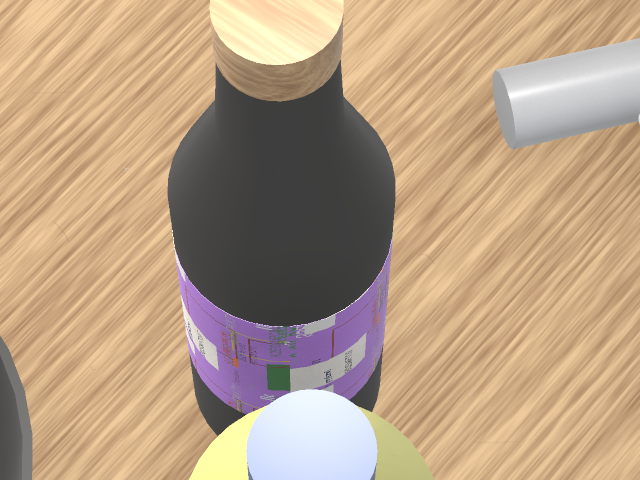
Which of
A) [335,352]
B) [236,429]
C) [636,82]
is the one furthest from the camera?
[636,82]

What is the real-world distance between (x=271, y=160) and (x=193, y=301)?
86 mm

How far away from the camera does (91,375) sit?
0.694 metres

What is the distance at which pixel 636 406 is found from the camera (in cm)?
69.1

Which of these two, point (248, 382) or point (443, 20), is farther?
point (443, 20)

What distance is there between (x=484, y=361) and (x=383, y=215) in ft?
0.485

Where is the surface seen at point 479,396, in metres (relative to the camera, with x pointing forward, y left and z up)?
(0.692, -0.051, -0.050)

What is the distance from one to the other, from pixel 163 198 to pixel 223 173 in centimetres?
18.8

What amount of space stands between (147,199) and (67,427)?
3.28 inches

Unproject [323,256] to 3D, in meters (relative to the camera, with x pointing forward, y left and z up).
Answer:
(0.550, -0.001, -0.004)

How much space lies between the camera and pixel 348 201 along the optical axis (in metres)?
0.544

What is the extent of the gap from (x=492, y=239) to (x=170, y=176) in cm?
17.6

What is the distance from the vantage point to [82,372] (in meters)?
0.695

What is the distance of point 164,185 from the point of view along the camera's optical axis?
0.722 m

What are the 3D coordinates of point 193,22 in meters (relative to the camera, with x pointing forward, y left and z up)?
(0.748, 0.044, 0.075)

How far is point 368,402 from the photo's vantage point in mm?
673

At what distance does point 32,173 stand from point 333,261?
0.655ft

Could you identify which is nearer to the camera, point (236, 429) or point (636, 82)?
point (236, 429)

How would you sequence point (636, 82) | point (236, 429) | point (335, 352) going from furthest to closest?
point (636, 82), point (335, 352), point (236, 429)

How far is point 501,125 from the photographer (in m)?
0.729

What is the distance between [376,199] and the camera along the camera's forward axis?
1.822 feet

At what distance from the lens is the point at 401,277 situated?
0.709m
